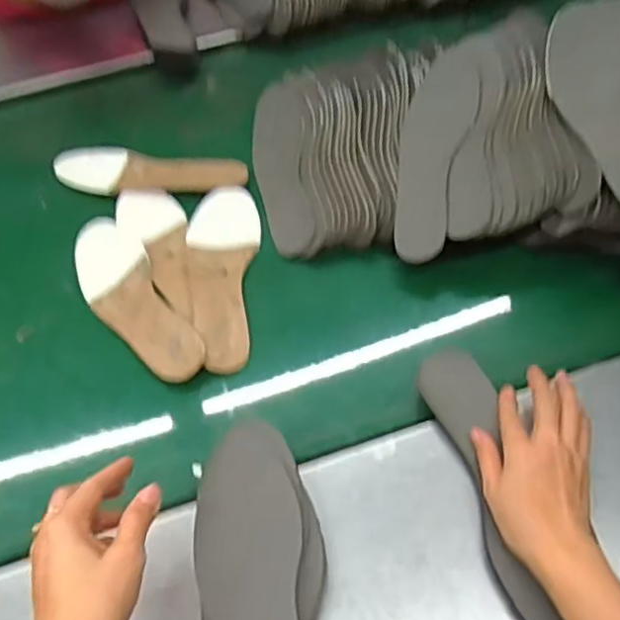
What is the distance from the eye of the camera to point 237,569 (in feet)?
1.514

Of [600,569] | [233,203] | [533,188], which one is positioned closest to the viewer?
[600,569]

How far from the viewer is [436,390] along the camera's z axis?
0.575m

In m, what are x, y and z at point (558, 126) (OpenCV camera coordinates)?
(0.257, -0.190, 0.657)

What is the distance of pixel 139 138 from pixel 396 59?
15.16 inches

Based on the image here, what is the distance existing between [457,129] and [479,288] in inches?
7.05

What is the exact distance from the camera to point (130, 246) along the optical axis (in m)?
0.748

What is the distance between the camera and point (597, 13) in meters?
0.664

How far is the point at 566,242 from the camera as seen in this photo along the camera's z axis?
687 mm

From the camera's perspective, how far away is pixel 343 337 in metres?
0.667

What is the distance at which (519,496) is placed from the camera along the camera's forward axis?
0.467m

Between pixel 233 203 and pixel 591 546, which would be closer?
pixel 591 546

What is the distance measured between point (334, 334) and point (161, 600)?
0.992 ft

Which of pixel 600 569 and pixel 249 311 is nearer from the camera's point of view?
pixel 600 569

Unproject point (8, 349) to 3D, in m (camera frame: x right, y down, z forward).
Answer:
(-0.316, 0.042, 0.683)

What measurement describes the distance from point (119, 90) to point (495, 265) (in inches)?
23.55

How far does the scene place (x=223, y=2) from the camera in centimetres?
102.6

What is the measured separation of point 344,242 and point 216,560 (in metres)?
0.371

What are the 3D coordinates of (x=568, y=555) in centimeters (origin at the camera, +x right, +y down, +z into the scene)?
(18.2, 17.2, 43.5)

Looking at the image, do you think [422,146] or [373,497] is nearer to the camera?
[373,497]

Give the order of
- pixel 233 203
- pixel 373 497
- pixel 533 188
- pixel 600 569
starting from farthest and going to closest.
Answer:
pixel 233 203 > pixel 533 188 > pixel 373 497 > pixel 600 569

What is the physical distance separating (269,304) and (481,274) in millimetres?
230

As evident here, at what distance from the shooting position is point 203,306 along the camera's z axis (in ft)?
2.222
